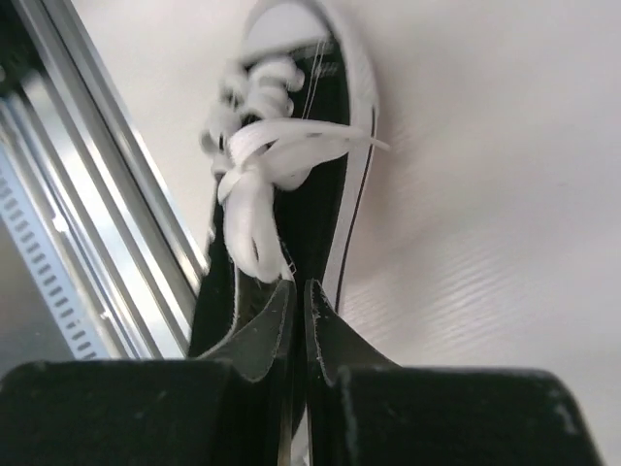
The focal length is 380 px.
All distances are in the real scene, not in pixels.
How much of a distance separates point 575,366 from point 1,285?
1.561 ft

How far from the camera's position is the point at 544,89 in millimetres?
211

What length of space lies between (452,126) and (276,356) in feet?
0.652

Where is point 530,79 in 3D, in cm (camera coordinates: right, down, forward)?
(12.4, -8.9, 21.3)

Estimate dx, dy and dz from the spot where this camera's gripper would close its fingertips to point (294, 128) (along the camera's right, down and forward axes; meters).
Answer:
(-0.003, -0.065, 0.011)

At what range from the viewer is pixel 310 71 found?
0.194 metres

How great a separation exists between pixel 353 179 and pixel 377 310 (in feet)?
0.339

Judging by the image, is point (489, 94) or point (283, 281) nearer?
point (283, 281)

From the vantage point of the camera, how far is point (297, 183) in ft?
0.578

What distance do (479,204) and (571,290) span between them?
0.241 feet

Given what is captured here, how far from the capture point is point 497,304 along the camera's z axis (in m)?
0.235

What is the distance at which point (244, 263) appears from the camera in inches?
5.65

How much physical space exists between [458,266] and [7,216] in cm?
38.6

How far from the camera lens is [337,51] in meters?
0.195

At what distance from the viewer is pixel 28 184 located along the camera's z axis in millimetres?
330

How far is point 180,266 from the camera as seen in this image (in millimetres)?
301

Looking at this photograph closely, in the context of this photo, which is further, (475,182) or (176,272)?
(176,272)

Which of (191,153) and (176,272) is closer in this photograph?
(191,153)

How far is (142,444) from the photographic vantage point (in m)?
0.030

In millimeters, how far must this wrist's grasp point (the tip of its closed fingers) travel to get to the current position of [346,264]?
114

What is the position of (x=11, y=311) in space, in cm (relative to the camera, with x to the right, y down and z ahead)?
(-28.8, 7.2, 36.1)

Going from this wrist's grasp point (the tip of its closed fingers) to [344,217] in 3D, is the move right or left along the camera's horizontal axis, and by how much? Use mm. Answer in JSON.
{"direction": "right", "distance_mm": 21}

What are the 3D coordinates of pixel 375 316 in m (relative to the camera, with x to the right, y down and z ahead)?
(0.044, 0.055, 0.259)

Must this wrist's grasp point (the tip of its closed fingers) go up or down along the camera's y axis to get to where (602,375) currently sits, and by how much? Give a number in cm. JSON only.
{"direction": "down", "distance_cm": 6.3}

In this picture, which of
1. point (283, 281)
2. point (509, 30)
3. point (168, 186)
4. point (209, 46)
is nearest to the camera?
point (283, 281)

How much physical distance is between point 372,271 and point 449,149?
0.091 metres

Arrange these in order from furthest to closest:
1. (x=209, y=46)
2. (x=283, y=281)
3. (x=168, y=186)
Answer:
(x=168, y=186)
(x=209, y=46)
(x=283, y=281)
